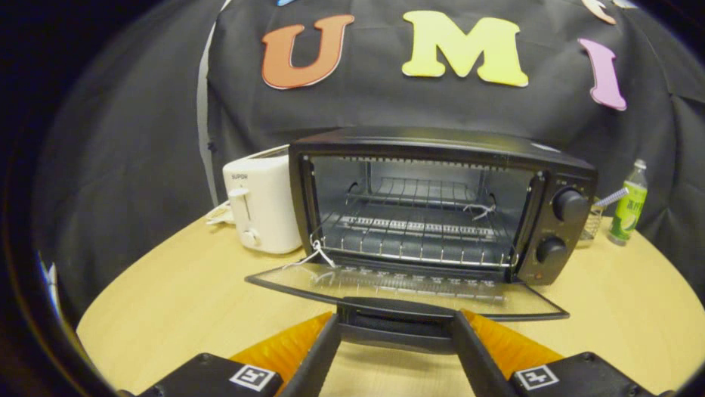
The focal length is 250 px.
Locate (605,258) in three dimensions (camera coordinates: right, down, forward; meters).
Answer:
(0.439, 0.105, 0.249)

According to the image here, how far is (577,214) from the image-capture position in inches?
6.45

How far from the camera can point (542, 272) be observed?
211mm

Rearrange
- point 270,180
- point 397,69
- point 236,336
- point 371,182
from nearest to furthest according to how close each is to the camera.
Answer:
point 236,336 → point 270,180 → point 371,182 → point 397,69

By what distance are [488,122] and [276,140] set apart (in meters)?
0.585

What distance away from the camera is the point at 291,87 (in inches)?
25.78

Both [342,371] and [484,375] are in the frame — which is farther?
[342,371]

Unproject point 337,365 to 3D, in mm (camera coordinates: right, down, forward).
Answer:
(-23, 175, 181)

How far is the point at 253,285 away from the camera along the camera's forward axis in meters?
0.305

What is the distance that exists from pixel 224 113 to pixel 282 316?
31.26 inches

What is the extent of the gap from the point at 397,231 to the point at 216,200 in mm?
795

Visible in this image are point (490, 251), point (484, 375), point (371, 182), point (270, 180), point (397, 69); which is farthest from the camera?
point (397, 69)

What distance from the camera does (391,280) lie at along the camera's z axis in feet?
0.926

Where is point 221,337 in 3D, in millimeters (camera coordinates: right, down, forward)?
(-163, 171, 213)

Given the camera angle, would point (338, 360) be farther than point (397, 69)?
No

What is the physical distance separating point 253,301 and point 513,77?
789mm

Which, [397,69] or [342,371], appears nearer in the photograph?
[342,371]

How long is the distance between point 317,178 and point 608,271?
477 mm

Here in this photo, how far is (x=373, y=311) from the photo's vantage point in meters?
0.138

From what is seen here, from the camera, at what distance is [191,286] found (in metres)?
0.303

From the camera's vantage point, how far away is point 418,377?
0.514 feet

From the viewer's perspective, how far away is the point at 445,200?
412 mm

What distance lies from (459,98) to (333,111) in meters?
0.329
